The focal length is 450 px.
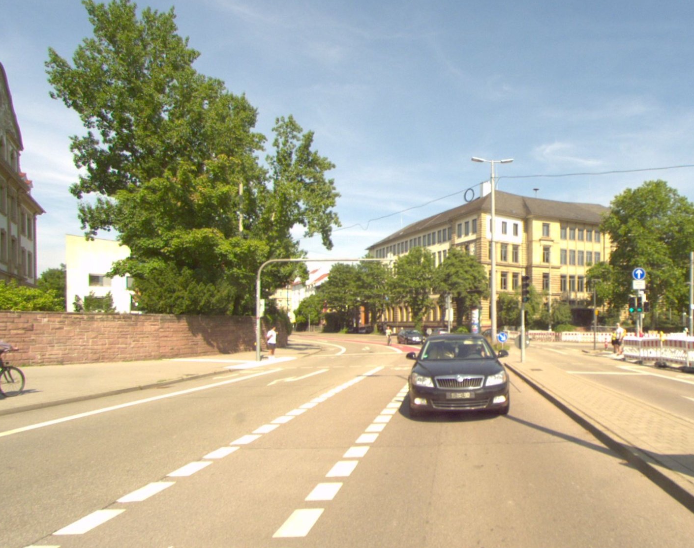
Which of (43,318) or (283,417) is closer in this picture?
(283,417)

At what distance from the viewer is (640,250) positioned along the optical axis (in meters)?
48.8

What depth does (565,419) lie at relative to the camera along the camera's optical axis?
6.83 meters

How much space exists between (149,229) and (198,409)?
19.5m

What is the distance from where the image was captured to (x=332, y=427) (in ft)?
25.6

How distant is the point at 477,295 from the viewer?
58052 millimetres

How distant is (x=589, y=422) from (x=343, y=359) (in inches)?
789

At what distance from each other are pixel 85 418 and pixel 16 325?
13.0 meters

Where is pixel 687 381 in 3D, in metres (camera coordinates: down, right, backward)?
(3.13, 10.25, -11.30)

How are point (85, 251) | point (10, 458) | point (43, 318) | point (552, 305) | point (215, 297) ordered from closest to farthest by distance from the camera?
point (10, 458) → point (43, 318) → point (215, 297) → point (552, 305) → point (85, 251)

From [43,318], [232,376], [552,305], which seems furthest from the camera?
[552,305]

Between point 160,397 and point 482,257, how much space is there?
58.9 metres

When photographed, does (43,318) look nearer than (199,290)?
Yes

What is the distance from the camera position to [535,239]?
67.9 metres

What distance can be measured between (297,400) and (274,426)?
2.90 metres

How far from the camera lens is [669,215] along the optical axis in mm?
50198

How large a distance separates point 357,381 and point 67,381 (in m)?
9.25

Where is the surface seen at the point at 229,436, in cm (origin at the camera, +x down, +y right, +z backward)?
(269, -182, -778)

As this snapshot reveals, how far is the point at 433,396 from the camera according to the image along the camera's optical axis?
679cm

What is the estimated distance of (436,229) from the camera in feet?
261

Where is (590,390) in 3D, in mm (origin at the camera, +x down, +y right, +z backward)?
(2608, 5552, -9027)

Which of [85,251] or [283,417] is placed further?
[85,251]

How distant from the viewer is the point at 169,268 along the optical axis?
26975mm
